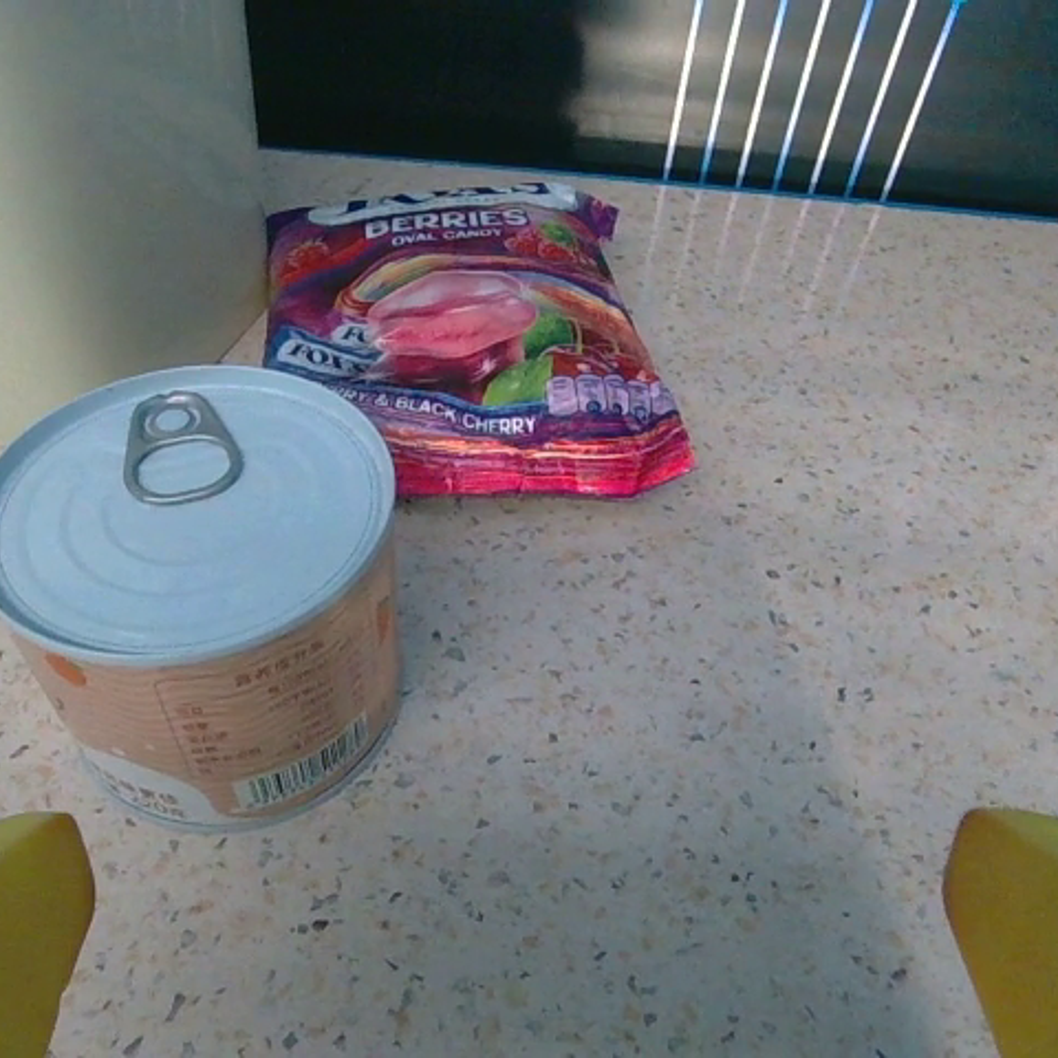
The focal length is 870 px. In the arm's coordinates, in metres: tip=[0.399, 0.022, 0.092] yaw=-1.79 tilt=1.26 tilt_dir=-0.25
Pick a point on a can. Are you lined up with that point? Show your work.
Can: at (179, 538)
Going straight down, the gripper lands: below the image
Gap right in the image ≈ -0.057 m
Gap up in the image ≈ 0.065 m
Image right, in the arm's axes = (cos(yaw), sin(yaw)) = (cos(-1.79), sin(-1.79)) = (-0.217, -0.976)
Image up, in the arm's axes = (-sin(yaw), cos(yaw)) = (0.976, -0.217)
Move = gap right · image right + gap up · image up = -0.057 · (-0.217, -0.976) + 0.065 · (0.976, -0.217) = (0.076, 0.042) m
Goal = tip + move = (0.399, 0.022) + (0.076, 0.042) = (0.475, 0.064) m
Distance to move = √(0.076² + 0.042²) = 0.087 m
Lined up (within 0.02 m)? 0.087 ≥ 0.02, so no
